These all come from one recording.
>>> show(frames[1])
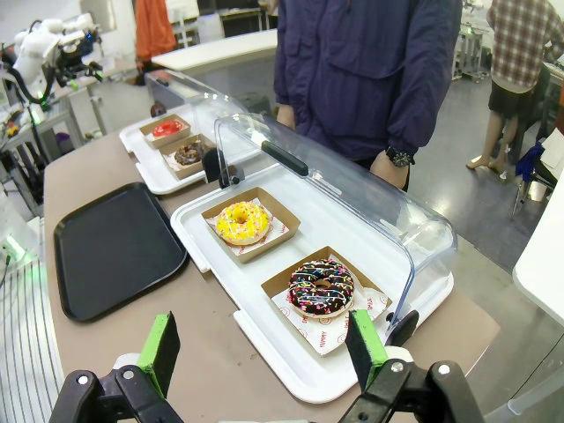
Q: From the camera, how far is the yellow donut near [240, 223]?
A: The depth of the yellow donut near [240, 223] is 56.0 cm.
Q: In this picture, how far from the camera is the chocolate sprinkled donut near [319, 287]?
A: The distance from the camera to the chocolate sprinkled donut near [319, 287] is 42.9 cm.
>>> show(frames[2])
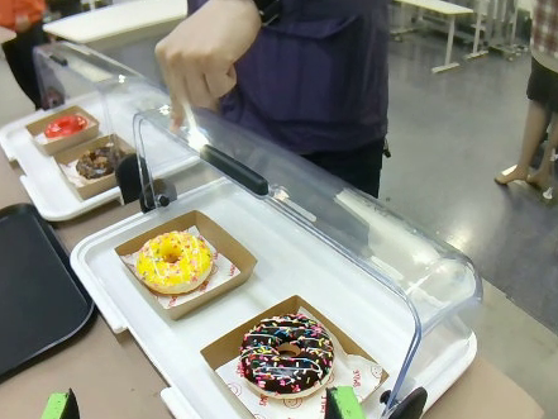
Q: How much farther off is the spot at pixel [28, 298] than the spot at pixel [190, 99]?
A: Compared with the spot at pixel [190, 99], the spot at pixel [28, 298] is farther from the lens by 9.9 cm.
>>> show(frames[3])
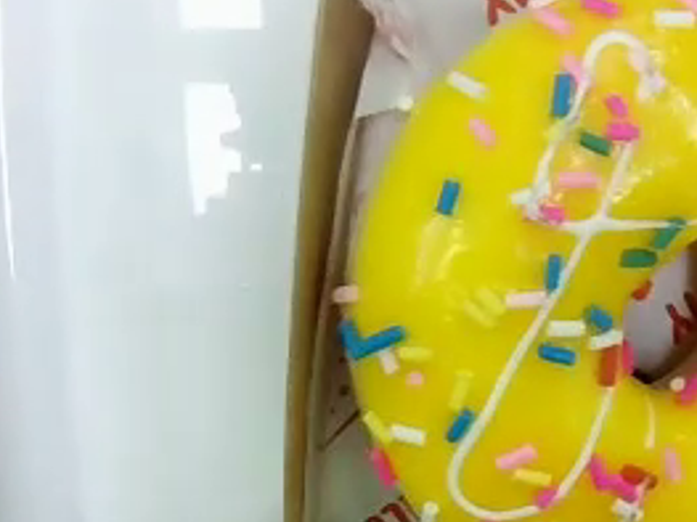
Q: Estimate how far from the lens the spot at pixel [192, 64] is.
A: The spot at pixel [192, 64] has a depth from the camera of 13.5 cm.
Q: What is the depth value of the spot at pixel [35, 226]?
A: Relative to the camera, the spot at pixel [35, 226] sits at a depth of 13.7 cm.
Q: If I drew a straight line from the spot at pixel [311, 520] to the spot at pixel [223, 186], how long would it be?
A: In the real scene, the spot at pixel [311, 520] and the spot at pixel [223, 186] are separated by 5.2 cm, point to point.
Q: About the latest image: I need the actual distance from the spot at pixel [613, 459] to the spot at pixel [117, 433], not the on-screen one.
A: A string stretched from the spot at pixel [613, 459] to the spot at pixel [117, 433] would measure 7.6 cm.
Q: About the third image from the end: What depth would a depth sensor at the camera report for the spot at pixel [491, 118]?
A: The distance from the camera to the spot at pixel [491, 118] is 183.1 cm.
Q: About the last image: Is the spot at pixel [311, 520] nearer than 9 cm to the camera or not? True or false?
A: False
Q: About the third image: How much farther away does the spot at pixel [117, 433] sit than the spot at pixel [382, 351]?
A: The spot at pixel [117, 433] sits deeper in the scene than the spot at pixel [382, 351], by 3.0 cm.
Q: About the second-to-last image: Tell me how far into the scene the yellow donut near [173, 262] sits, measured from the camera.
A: The yellow donut near [173, 262] has a depth from the camera of 55.6 cm.
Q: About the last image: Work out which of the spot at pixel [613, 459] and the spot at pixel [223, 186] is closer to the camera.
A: Looking at the spot at pixel [613, 459] and the spot at pixel [223, 186], what sits nearer the lens is the spot at pixel [613, 459].
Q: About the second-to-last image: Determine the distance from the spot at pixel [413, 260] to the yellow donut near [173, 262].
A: The straight-line distance between the spot at pixel [413, 260] and the yellow donut near [173, 262] is 31.8 cm.
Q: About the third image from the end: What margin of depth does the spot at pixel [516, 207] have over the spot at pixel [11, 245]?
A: The camera's distance to the spot at pixel [516, 207] is greater than its distance to the spot at pixel [11, 245] by 102.0 cm.
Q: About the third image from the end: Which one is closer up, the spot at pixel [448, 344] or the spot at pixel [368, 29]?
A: Weighing the spot at pixel [448, 344] against the spot at pixel [368, 29] for camera distance, the nearer is the spot at pixel [448, 344].
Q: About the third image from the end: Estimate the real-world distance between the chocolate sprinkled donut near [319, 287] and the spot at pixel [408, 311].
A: Going straight from the chocolate sprinkled donut near [319, 287] to the spot at pixel [408, 311] covers 12.5 cm.
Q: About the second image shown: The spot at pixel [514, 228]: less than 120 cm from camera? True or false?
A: False
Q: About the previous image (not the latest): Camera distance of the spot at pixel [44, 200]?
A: The spot at pixel [44, 200] is at a depth of 69.1 cm.
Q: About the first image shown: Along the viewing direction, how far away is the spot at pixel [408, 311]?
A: The depth of the spot at pixel [408, 311] is 37.2 cm.
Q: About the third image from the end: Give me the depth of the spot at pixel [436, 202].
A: Measured from the camera, the spot at pixel [436, 202] is 185.1 cm away.
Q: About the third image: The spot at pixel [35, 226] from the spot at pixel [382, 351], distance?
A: The Euclidean distance from the spot at pixel [35, 226] to the spot at pixel [382, 351] measures 5.7 cm.
